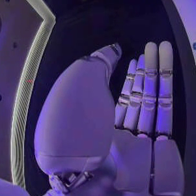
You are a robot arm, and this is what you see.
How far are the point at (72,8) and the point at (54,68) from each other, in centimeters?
Somewhere around 96.0 cm.
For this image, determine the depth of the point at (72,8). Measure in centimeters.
Estimated at 116.7 cm.
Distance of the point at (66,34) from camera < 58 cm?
Nope
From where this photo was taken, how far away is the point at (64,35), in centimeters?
The depth is 106.2 cm.
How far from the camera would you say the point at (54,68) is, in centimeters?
100.3 cm from the camera.
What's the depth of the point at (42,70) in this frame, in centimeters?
It's about 113.8 cm away.
